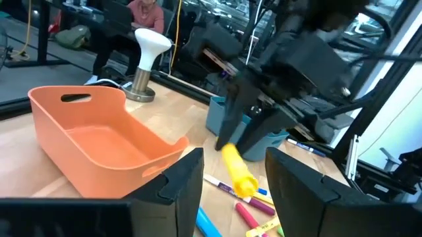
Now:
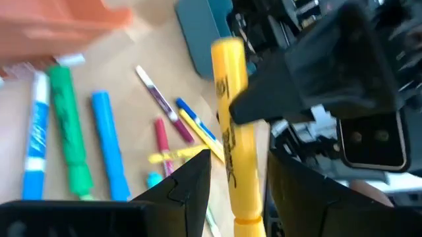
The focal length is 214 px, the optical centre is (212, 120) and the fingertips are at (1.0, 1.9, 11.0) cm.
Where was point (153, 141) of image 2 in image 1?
[243, 223]
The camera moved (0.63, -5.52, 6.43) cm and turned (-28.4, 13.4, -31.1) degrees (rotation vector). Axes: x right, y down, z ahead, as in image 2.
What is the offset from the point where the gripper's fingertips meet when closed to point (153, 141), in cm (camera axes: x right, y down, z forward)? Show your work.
Same point in image 1: (243, 223)
Lens distortion: small
With the camera's turn undone = (243, 223) rotated by (28.4, -13.4, 31.1) degrees = (168, 103)
Disparity in y = 103 - 141 = -38 px
Pixels from centre = 103 - 120 = -17 px
Depth = (focal length * move down - pixels from centre * move ahead) / disparity = (214 * (-5.52) - (-17) * 6.43) / (-38) = (-1181.28 - (-109.31)) / (-38) = -1071.97 / (-38) = 28.2 cm
Right of the camera = (x - centre x) * depth / focal length = (153 - 212) * 28.2 / 214 = -7.8 cm
Down from the camera = (y - centre y) * depth / focal length = (141 - 120) * 28.2 / 214 = 2.8 cm
Offset = (right, down, depth) - fingertips = (-7.8, 2.8, 28.2) - (1.0, 1.9, 11.0) = (-8.8, 0.9, 17.2) cm
Between the fingers? no
